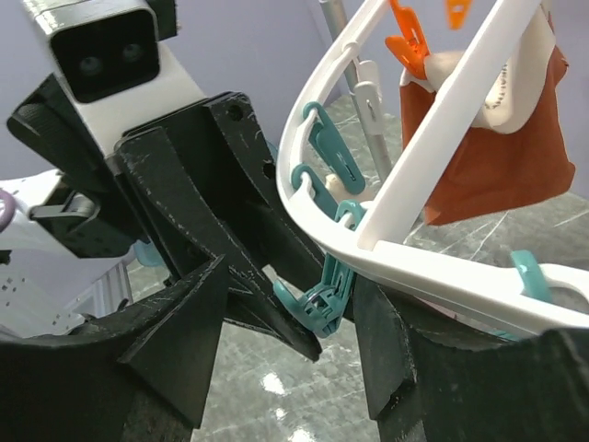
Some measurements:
In this picture, how far from the camera is the point at (215, 47)?
Answer:
Approx. 76.7 centimeters.
Can you measure the point at (539, 307) to the point at (185, 399)?
Answer:
Approx. 8.8 centimeters.
Estimate the distance between the camera and the point at (284, 394).
Answer:
Approx. 51.6 centimeters.
Depth to the point at (539, 307), please.
Answer:
Approx. 7.2 centimeters.
